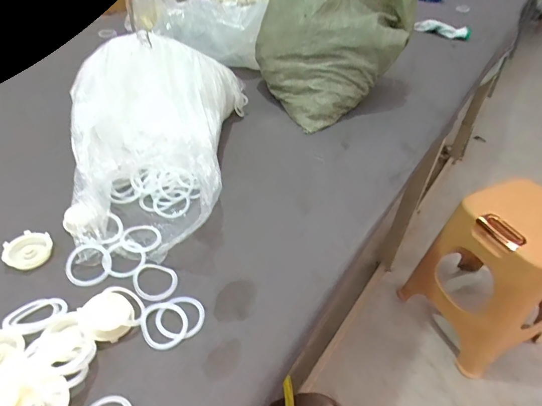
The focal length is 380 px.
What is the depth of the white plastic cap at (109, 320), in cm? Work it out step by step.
Opposite edges: (84, 332), (127, 298)
Actual size ≈ 6.4 cm
Size in the image = √((127 - 84)² + (332 - 298)²) = 55 px
Distance from the camera = focal length × actual size / size in the image = 380 × 6.4 / 55 = 44.2 cm
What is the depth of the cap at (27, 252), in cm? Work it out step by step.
Opposite edges: (2, 250), (52, 250)
Actual size ≈ 6.9 cm
Size in the image = 52 - 2 = 50 px
Distance from the camera = focal length × actual size / size in the image = 380 × 6.9 / 50 = 52.4 cm
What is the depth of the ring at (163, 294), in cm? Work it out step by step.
Opposite edges: (132, 281), (178, 281)
Actual size ≈ 6.0 cm
Size in the image = 178 - 132 = 46 px
Distance from the camera = focal length × actual size / size in the image = 380 × 6.0 / 46 = 49.6 cm
